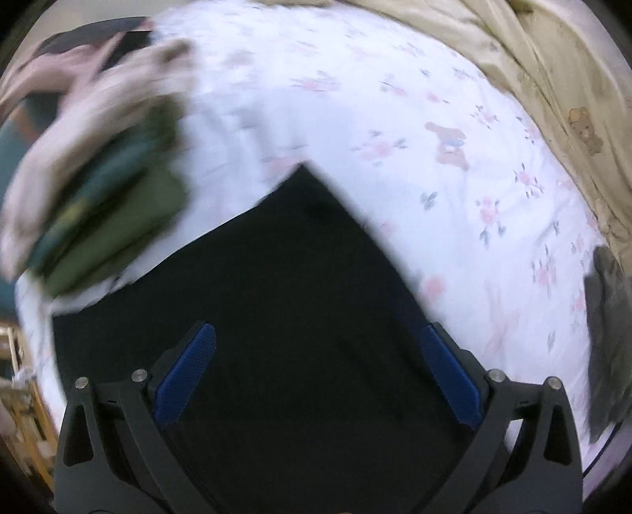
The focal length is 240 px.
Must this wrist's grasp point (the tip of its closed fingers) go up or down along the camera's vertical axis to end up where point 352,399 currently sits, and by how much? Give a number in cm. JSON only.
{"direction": "down", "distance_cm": 6.7}

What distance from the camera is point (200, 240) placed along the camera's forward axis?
0.642 ft

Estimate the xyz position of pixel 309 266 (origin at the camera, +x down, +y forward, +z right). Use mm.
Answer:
(8, 184, -5)

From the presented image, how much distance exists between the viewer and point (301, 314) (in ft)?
0.569

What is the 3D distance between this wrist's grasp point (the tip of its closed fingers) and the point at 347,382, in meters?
0.065

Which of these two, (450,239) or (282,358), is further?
(450,239)

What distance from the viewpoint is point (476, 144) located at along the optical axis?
0.211 metres

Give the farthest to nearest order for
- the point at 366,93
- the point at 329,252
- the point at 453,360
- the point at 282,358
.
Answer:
the point at 366,93 → the point at 329,252 → the point at 282,358 → the point at 453,360

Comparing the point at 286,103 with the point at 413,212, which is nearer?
the point at 413,212

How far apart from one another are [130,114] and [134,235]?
114 millimetres

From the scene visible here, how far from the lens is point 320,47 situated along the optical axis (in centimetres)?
26.0

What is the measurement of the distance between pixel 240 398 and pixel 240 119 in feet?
0.882

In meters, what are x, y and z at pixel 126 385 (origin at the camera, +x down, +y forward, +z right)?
(0.044, 0.054, -0.064)

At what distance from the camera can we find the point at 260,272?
184 millimetres

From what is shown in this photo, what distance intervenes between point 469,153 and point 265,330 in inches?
10.40

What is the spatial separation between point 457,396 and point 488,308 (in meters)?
0.146

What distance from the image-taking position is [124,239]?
0.183 m

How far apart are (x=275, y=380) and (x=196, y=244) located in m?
0.129

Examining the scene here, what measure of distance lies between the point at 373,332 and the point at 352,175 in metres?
0.132

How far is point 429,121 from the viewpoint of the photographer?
0.219 metres

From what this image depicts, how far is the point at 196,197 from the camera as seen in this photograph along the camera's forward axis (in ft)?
0.690

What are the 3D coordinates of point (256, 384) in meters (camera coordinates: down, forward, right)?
(0.093, 0.157, -0.044)

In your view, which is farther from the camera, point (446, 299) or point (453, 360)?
point (446, 299)

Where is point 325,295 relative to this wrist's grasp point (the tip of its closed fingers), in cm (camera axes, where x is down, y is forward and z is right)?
(-0.6, 4.7, 0.7)

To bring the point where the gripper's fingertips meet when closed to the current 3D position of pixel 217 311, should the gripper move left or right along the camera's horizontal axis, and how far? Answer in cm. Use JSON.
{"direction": "left", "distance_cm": 7.7}

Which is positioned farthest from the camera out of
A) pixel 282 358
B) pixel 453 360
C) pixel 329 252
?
pixel 329 252

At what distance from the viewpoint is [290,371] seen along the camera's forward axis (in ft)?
0.526
